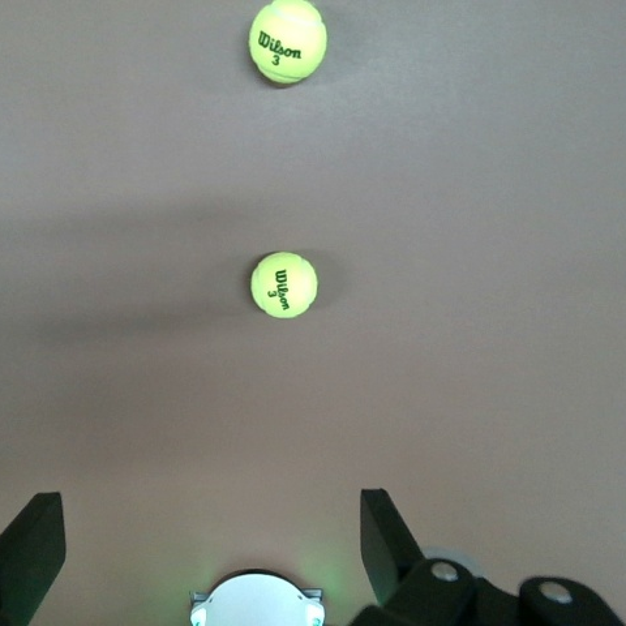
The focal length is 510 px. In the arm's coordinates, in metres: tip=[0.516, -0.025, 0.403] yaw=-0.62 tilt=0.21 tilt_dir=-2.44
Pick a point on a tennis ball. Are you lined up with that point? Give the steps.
Tennis ball: at (287, 38)
Spot straight below the gripper: (251, 249)
Gap right in the picture ≈ 0.034 m
Gap up in the picture ≈ 0.197 m
Picture right, in the arm's axes = (cos(yaw), sin(yaw)) = (cos(-0.62), sin(-0.62)) = (0.814, -0.581)
Picture up, in the arm's axes = (-sin(yaw), cos(yaw)) = (0.581, 0.814)
Move = gap right * picture right + gap up * picture up = 0.034 * (0.814, -0.581) + 0.197 * (0.581, 0.814) = (0.142, 0.141) m
New position = tip + move = (0.516, -0.025) + (0.142, 0.141) = (0.658, 0.116) m
Distance to move = sqrt(0.142^2 + 0.141^2) = 0.200 m
Lined up (within 0.02 m)? 0.200 >= 0.02, so no
